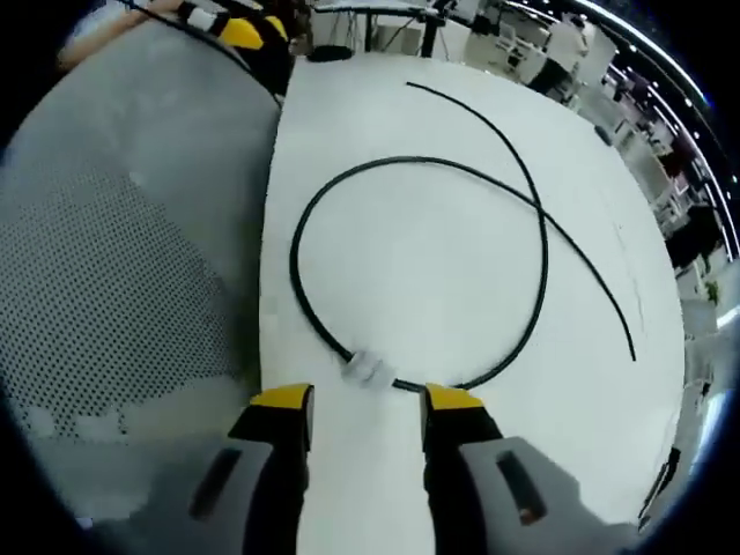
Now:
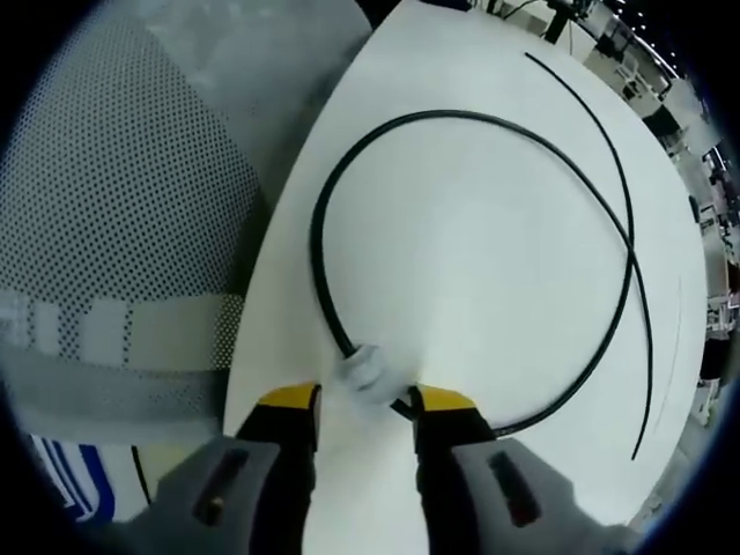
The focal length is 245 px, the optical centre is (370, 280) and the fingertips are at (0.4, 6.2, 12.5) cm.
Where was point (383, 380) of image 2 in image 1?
[375, 369]
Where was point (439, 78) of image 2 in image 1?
[348, 135]
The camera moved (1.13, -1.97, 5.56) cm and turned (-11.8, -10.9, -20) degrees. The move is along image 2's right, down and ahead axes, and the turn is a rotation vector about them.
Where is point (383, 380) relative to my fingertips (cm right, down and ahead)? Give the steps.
Same point in image 1: (375, 369)
Lens distortion: small
Without the rotation = (375, 369) rotated by (11.8, 10.9, 20) degrees = (399, 321)
Disparity in y = 321 − 380 = -59 px
Pixels from centre = 321 − 280 = 41 px
Depth = (focal length × move down − pixels from centre × move ahead) / disparity = (245 × (-1.97) − 41 × 5.56) / (-59) = (-482.65 − 227.96) / (-59) = -710.61 / (-59) = 12.0 cm
Right of the camera ≈ 0.7 cm
Down from the camera ≈ 5.3 cm
From the fingertips = (right, down, depth) − fingertips = (0.7, 5.3, 12.0) − (0.4, 6.2, 12.5) = (0.3, -0.9, -0.5) cm
If I closed now, would that point be between the fingertips? yes
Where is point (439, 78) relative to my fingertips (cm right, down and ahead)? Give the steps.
Same point in image 1: (348, 135)
Lens distortion: too large to triangulate
Depth ≈ 15.7 cm
Right of the camera ≈ 6.3 cm
Down from the camera ≈ -18.3 cm
From the fingertips = (right, down, depth) − fingertips = (6.3, -18.3, 15.7) − (0.4, 6.2, 12.5) = (5.9, -24.5, 3.2) cm
If I closed now, would that point be between the fingertips? no
